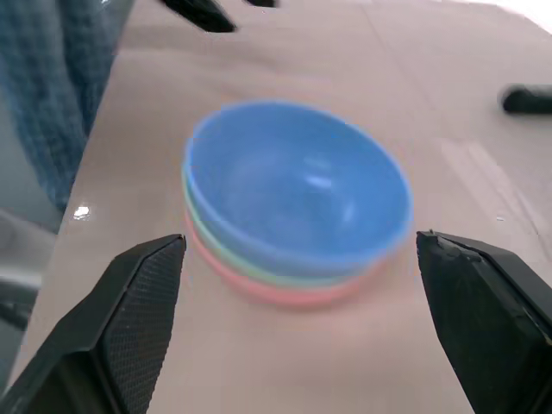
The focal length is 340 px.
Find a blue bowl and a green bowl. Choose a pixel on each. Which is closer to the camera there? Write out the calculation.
Blue bowl: pixel (294, 189), depth ≈ 26.5 cm
Green bowl: pixel (250, 271), depth ≈ 18.2 cm
Depths: 18.2 < 26.5
Closer: green bowl
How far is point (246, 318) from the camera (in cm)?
21.2
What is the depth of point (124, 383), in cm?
6.3
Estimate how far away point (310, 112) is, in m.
0.240
